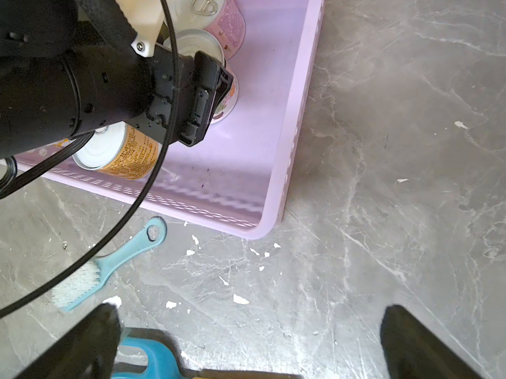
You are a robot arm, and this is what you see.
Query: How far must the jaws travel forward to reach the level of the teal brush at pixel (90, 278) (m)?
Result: 0.170 m
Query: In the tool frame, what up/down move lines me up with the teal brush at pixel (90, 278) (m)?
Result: 0.173 m down
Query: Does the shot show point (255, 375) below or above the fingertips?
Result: below
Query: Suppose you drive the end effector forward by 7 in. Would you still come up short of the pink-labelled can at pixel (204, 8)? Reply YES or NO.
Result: YES
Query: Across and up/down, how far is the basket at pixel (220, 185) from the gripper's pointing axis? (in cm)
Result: 2.6 cm left, 7.6 cm down
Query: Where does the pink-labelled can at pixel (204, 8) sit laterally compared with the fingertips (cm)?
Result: 4.3 cm left
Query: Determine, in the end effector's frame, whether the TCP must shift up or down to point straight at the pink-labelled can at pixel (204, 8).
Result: up
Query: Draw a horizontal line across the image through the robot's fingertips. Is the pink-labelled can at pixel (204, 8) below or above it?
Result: above
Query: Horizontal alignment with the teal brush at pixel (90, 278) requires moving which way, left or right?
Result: left
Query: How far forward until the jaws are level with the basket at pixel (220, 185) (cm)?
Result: 20.3 cm
